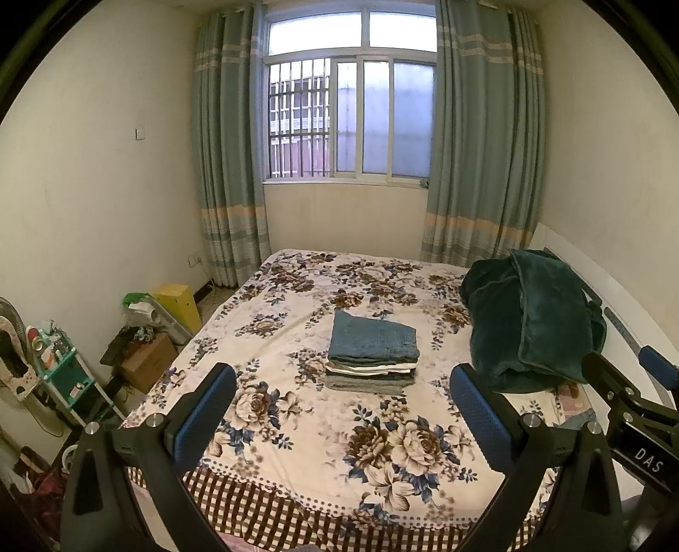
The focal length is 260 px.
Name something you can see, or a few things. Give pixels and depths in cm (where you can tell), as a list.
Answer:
- cardboard box [147,361]: 122.6 cm
- dark green blanket [535,319]: 74.9 cm
- curtained window [348,115]
- floral bed [297,425]: 73.2 cm
- yellow bin [178,302]: 158.2 cm
- small shelf [64,374]

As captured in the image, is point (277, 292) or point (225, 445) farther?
point (277, 292)

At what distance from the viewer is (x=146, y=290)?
153.8cm

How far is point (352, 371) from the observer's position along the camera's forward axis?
0.812m

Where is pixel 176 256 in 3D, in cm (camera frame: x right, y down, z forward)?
(-137.0, -25.3, 184.6)

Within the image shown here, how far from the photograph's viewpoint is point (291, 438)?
2.265ft

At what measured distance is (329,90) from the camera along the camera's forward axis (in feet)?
5.296

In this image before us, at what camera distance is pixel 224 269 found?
2.243 meters

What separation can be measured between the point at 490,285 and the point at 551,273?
0.304m

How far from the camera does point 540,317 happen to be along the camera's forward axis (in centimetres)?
74.0

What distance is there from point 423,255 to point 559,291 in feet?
3.770

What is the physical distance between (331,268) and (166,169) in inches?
59.83

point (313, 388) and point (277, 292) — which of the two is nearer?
point (313, 388)

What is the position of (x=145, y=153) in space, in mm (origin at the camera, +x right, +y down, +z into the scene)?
(-1387, -946, 1264)

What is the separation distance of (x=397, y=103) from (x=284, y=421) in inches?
80.87

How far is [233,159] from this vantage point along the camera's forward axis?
1.739 meters

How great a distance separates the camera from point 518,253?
1.027 m

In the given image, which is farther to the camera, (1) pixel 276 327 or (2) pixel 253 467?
(1) pixel 276 327
